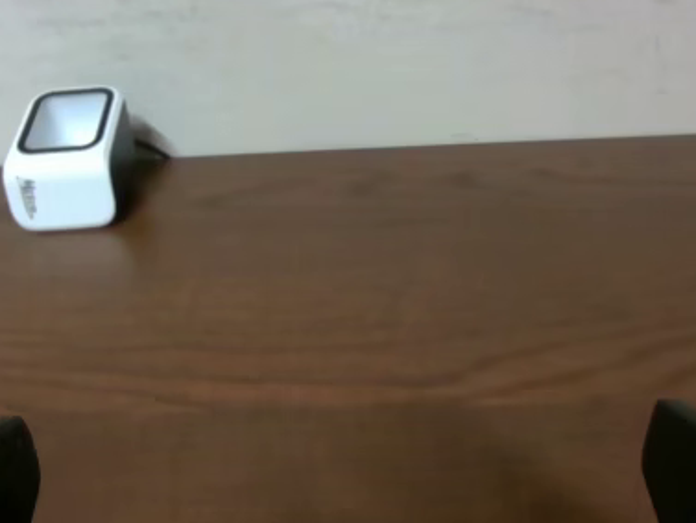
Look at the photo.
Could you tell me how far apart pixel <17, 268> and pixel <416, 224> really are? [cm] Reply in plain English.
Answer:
Roughly 30.8cm in a straight line.
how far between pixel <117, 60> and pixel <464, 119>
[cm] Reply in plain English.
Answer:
Somewhere around 33.8cm.
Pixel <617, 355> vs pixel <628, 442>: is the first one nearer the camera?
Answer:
No
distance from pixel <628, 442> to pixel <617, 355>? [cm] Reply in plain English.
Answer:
About 6.2cm, straight-line.
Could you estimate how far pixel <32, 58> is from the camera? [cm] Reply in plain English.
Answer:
Somewhere near 55.7cm.
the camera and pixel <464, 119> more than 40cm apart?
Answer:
Yes
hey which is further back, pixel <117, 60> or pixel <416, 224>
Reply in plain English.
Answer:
Pixel <117, 60>, it's more distant.
